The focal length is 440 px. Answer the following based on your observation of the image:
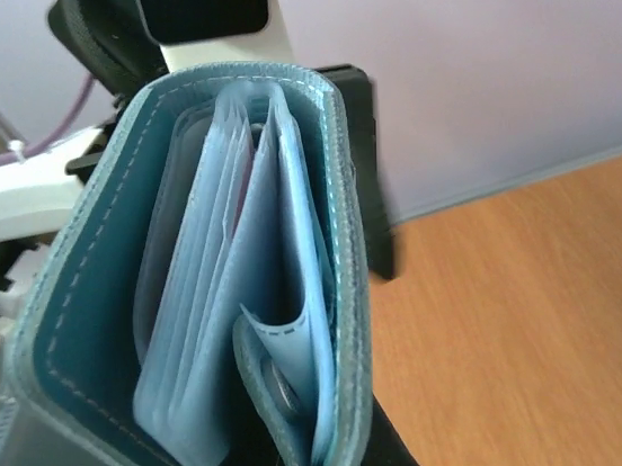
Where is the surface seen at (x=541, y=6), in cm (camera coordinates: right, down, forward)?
(29.5, -29.0, 56.2)

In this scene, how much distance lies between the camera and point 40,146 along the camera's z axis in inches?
12.21

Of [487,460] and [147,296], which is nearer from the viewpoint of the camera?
[147,296]

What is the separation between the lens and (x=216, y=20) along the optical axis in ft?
0.501

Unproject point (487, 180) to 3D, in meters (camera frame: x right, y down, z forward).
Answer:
(0.294, -0.087, 0.736)

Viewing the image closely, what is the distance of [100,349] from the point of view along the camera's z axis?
2.97 inches

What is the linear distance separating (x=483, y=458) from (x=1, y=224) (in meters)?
0.472

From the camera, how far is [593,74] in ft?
2.066

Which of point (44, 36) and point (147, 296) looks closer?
point (147, 296)

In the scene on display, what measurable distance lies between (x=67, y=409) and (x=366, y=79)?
0.139 metres

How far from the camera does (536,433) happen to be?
0.431 metres

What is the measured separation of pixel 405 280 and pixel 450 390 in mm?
171

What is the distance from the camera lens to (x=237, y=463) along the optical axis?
0.188 feet

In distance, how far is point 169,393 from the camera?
0.225 ft

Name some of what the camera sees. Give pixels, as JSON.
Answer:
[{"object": "holder", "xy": [184, 311]}]

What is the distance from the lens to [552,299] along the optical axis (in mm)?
523

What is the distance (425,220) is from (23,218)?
1.761ft
